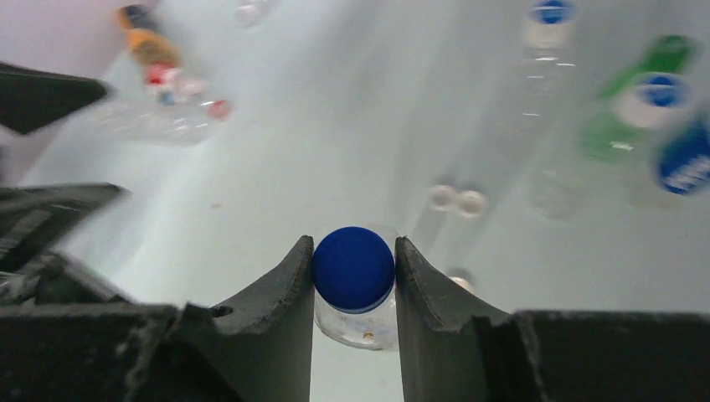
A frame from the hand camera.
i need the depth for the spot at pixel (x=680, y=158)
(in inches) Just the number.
12.3
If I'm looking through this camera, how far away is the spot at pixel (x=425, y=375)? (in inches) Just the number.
2.9
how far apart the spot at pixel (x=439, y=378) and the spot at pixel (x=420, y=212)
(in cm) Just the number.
39.4
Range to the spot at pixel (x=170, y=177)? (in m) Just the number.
0.555
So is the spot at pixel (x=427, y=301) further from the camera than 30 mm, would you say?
yes
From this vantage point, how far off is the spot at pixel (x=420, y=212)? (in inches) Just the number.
17.7
